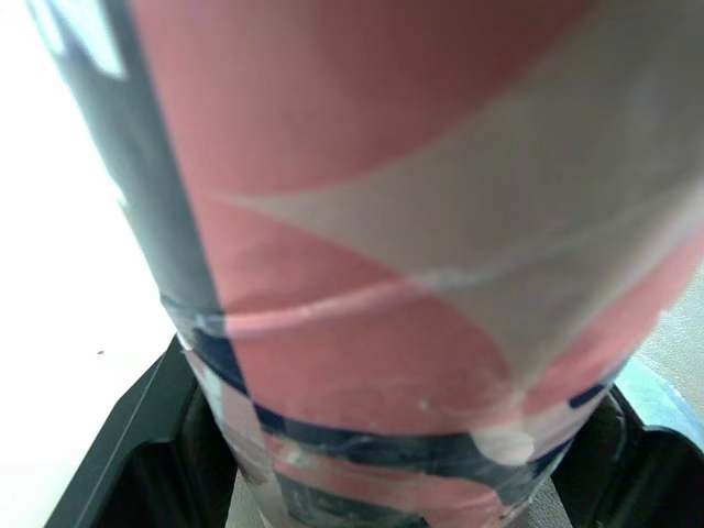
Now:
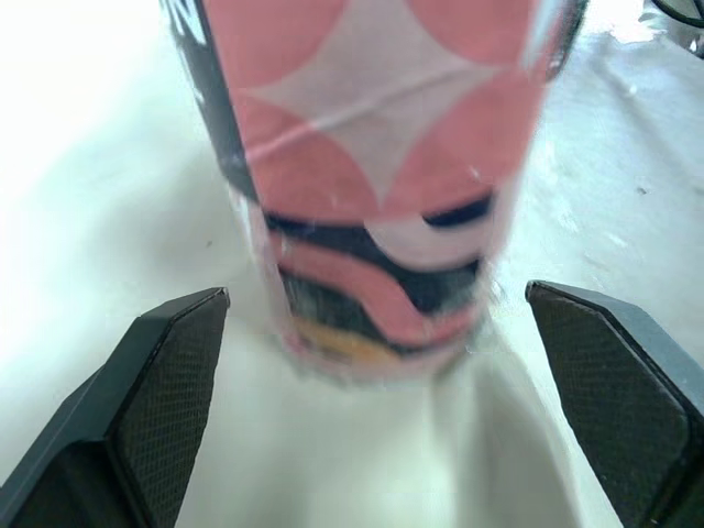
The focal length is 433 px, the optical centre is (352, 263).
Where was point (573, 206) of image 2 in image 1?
hidden
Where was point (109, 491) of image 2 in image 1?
on the gripper
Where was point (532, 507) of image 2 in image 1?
out of view
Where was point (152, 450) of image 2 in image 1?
on the gripper
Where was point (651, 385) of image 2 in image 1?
on the gripper
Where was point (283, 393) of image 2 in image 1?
out of view
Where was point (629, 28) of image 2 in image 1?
hidden
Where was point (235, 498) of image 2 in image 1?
out of view
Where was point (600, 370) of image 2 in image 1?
on the gripper
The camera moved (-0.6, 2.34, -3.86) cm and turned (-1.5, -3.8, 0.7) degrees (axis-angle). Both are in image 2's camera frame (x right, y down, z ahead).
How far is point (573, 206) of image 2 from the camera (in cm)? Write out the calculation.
Match in image 1: hidden, so can't triangulate
Estimated depth ≈ 14.1 cm
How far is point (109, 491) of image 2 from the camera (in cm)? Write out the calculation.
Match in image 1: it moves with the camera, so can't triangulate
Estimated depth ≈ 5.8 cm
